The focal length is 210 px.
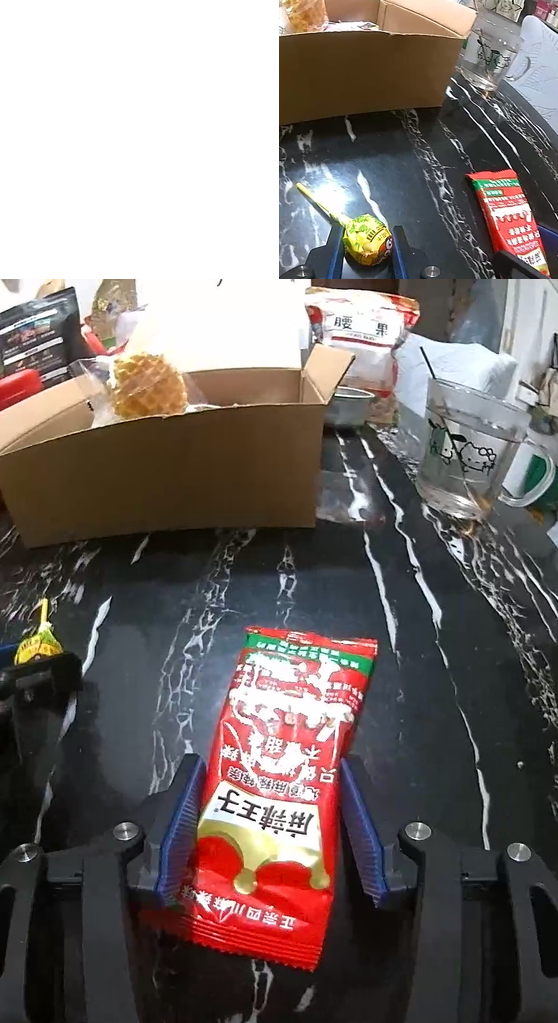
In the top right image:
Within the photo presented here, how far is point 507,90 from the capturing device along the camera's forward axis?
0.387 metres

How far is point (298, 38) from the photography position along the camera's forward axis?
117 millimetres

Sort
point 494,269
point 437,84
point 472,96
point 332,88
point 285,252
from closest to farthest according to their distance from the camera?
point 285,252, point 494,269, point 332,88, point 437,84, point 472,96

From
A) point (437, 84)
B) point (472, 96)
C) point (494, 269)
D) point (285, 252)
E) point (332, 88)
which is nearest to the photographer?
point (285, 252)

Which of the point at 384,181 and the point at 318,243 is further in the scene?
the point at 384,181

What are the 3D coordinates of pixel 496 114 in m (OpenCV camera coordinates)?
(0.113, -0.038, 0.290)

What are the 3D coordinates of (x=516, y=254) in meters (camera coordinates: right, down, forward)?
(0.078, 0.077, 0.129)

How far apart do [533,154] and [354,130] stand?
222mm

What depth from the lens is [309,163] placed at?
0.476ft

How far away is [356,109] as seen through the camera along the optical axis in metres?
0.195

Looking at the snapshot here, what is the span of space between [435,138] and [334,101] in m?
0.100

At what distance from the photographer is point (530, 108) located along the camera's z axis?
371mm

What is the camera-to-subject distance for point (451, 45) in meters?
0.191

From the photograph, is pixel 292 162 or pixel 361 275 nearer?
pixel 361 275

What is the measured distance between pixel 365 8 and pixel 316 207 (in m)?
0.353

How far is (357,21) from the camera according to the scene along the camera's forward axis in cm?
33.8

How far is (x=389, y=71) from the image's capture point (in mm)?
178

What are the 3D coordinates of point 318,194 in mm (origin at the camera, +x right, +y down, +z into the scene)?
(-68, 36, 130)

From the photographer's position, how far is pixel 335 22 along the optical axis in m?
0.318

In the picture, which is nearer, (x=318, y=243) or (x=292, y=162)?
(x=318, y=243)

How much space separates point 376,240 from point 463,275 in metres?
0.070

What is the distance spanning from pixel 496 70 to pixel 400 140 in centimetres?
21.8

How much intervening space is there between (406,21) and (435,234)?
0.925ft
